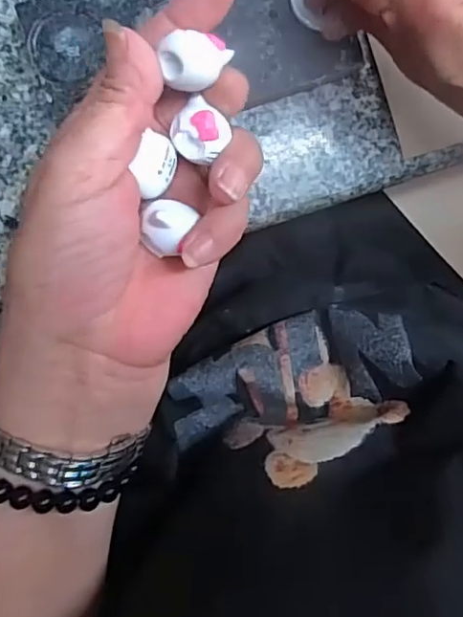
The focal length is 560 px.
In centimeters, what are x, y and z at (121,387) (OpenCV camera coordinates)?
(-3.9, 2.7, 21.2)

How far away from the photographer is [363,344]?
0.293 metres

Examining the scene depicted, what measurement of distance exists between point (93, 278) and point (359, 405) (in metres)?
0.165

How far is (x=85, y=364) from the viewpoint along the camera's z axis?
0.660 feet

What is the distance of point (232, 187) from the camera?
19.9 cm

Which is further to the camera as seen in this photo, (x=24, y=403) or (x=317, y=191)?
(x=317, y=191)

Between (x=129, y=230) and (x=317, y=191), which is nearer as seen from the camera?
(x=129, y=230)

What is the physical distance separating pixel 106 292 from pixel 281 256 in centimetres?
24.1

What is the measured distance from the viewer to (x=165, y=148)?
20.7 cm

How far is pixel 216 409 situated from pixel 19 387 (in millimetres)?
139

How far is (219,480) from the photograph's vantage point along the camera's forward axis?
0.882 feet

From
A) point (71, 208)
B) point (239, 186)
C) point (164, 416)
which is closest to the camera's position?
point (71, 208)

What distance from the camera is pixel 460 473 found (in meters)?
0.214

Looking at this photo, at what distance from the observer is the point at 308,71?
0.815 ft

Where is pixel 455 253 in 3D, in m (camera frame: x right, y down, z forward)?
(0.516, -0.128, 1.237)

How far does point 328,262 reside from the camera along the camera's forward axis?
420 millimetres

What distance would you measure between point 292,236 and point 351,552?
9.84 inches

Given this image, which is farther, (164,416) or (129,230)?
(164,416)

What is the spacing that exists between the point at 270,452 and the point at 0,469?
112 mm

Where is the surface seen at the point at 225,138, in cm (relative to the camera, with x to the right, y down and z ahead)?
(-0.2, -6.6, 20.7)

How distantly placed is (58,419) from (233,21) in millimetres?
185

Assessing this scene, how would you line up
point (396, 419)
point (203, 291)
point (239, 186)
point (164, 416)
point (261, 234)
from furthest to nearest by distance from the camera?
point (261, 234) > point (164, 416) > point (396, 419) > point (203, 291) > point (239, 186)

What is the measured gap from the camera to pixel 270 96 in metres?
0.251
